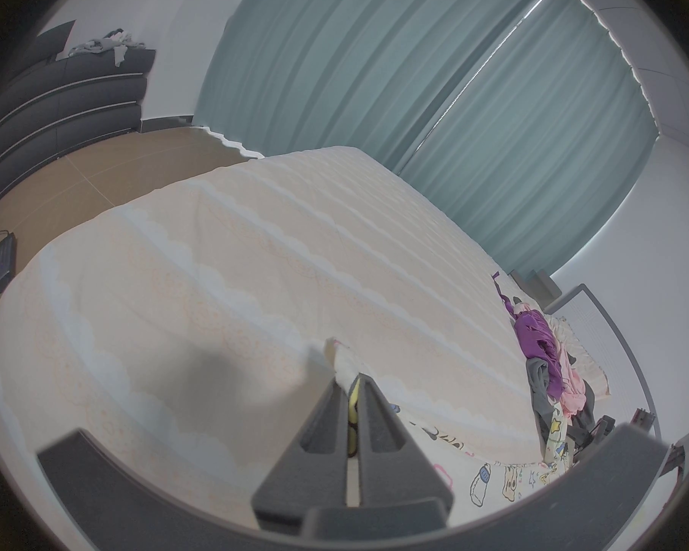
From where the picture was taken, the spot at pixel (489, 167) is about 98.9 cm away.
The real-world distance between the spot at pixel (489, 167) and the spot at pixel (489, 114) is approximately 33.9 cm.
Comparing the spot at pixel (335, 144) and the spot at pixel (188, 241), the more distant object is the spot at pixel (335, 144).
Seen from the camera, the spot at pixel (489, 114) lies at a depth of 78.6 cm.
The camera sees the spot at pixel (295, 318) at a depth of 12.5 cm.
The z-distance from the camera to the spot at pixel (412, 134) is 100.0 cm.
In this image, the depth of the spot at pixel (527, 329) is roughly 34.9 cm.
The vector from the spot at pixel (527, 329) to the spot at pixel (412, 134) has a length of 118.2 cm.
